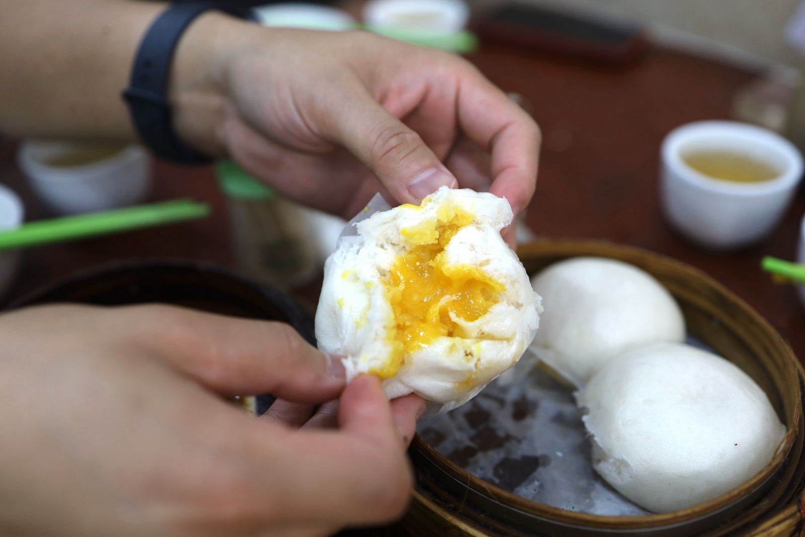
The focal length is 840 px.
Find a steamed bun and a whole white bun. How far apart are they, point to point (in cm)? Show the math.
Steamed bun: pixel (430, 298), depth ≈ 27.1 cm
Whole white bun: pixel (678, 425), depth ≈ 26.8 cm
Gap in the image plane ≈ 8.8 cm
Depth gap = 27.1 - 26.8 = 0.3 cm
Straight-line distance = √(gap in the image plane² + depth gap²) = √(8.8² + 0.3²) = 8.8 cm
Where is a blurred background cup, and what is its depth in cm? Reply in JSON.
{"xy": [85, 174], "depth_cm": 41.8}
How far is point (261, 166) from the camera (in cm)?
37.7
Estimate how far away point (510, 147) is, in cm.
31.2
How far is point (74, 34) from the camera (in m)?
0.388
